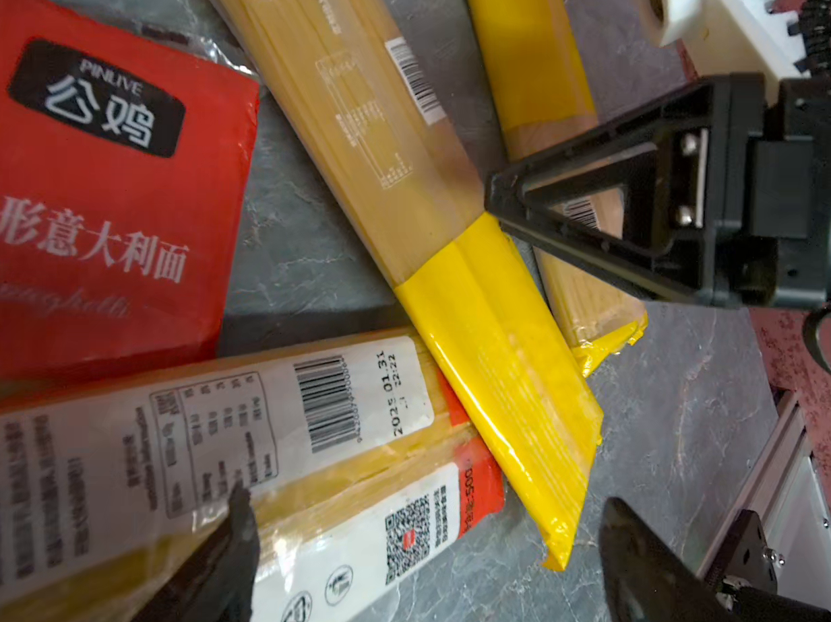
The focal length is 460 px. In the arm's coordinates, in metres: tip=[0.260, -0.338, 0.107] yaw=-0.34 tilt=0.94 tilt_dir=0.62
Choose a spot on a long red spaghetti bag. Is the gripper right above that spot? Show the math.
Long red spaghetti bag: at (102, 445)
Where the gripper would land: (305, 488)
Offset right in the image ≈ -0.053 m
Offset up in the image ≈ 0.015 m
Image right, in the arm's axes = (cos(yaw), sin(yaw)) = (cos(-0.34), sin(-0.34)) = (0.943, -0.333)
Image up, in the arm's axes = (-sin(yaw), cos(yaw)) = (0.333, 0.943)
Move = offset right * image right + offset up * image up = -0.053 * (0.943, -0.333) + 0.015 * (0.333, 0.943) = (-0.045, 0.032) m
New position = tip + move = (0.260, -0.338) + (-0.045, 0.032) = (0.215, -0.306) m
Distance to move = sqrt((-0.045)^2 + 0.032^2) = 0.055 m
Lined up (within 0.02 m)? 0.055 >= 0.02, so no
